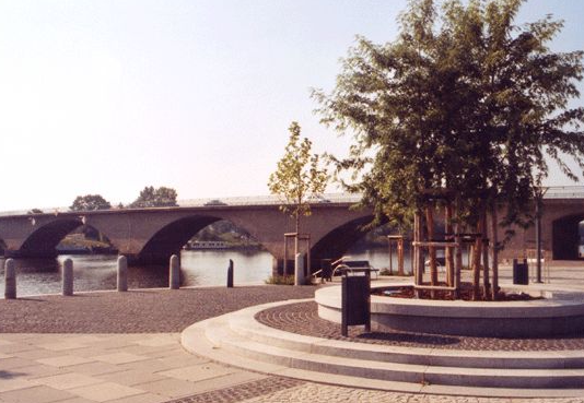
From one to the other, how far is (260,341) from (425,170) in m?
4.58

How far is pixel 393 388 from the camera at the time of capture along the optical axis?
7544mm

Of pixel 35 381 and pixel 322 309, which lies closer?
pixel 35 381

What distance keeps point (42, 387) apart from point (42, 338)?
149 inches

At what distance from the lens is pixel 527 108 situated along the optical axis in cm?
1151

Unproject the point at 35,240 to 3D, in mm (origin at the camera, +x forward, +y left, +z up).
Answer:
(76523, 32383, -4977)

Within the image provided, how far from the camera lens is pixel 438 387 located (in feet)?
25.0

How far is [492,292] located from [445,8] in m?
5.71

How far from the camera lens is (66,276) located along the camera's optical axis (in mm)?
18984

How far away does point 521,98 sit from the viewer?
11.4 m

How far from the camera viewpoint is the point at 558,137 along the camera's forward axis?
11673 mm

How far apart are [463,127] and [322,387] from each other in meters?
6.09

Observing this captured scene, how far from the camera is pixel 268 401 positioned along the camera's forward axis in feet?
23.1

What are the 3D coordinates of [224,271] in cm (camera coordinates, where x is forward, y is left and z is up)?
(5121, 567, -590)

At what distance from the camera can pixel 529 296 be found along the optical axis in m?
12.0

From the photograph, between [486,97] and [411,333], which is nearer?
[411,333]

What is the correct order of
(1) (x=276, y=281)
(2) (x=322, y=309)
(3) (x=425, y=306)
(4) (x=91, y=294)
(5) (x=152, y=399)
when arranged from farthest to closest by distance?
(1) (x=276, y=281)
(4) (x=91, y=294)
(2) (x=322, y=309)
(3) (x=425, y=306)
(5) (x=152, y=399)

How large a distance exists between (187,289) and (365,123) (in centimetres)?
1073

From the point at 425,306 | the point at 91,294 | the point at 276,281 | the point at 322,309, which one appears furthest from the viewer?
the point at 276,281

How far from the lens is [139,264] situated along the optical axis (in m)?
60.7

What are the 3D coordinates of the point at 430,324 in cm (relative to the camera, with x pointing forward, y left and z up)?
(975, -221, -198)

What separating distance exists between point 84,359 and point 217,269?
149 ft

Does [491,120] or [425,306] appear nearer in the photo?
[425,306]
